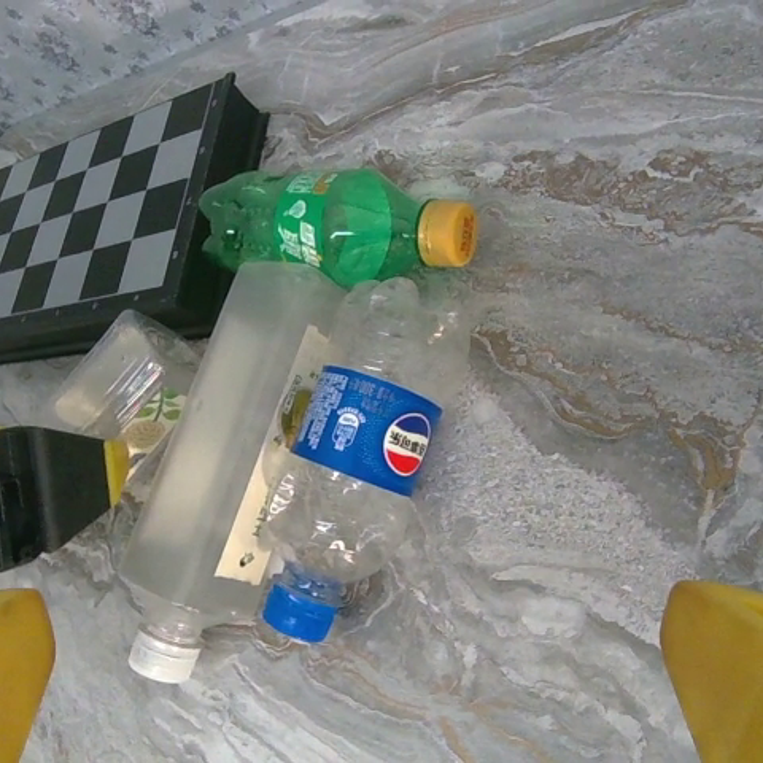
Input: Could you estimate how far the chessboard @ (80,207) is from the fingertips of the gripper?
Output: 45.0cm
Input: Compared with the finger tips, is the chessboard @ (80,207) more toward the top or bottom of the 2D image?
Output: top
